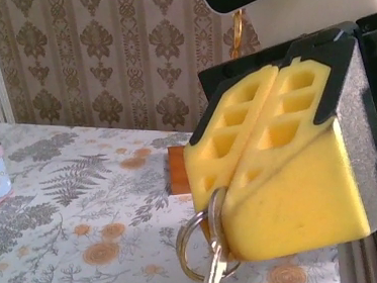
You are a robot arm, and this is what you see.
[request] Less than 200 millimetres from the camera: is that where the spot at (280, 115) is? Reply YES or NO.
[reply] YES
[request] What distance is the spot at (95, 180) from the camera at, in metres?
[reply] 0.592 metres
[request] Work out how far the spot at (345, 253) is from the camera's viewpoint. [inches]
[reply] 16.0 inches
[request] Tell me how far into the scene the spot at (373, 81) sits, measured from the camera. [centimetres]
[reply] 13.7 centimetres
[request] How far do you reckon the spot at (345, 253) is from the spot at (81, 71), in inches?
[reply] 24.3 inches
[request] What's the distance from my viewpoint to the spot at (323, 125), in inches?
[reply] 3.7 inches
